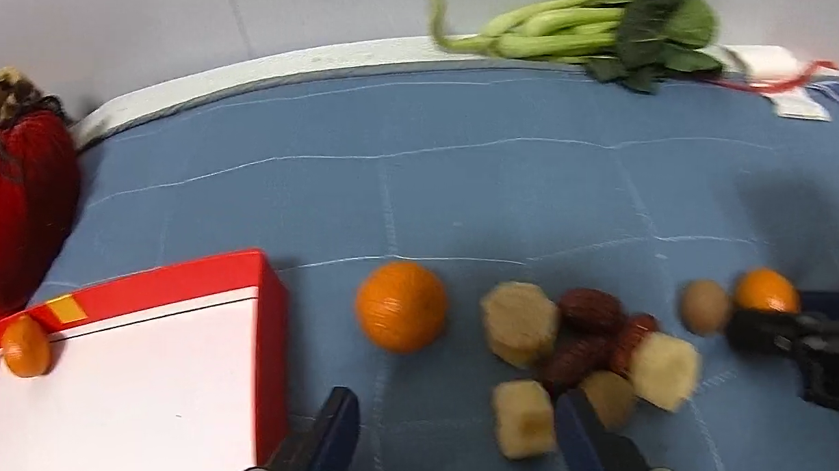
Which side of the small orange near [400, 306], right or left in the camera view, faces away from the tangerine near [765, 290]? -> Left.
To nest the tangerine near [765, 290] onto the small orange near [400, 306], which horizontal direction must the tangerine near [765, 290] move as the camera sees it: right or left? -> Left.
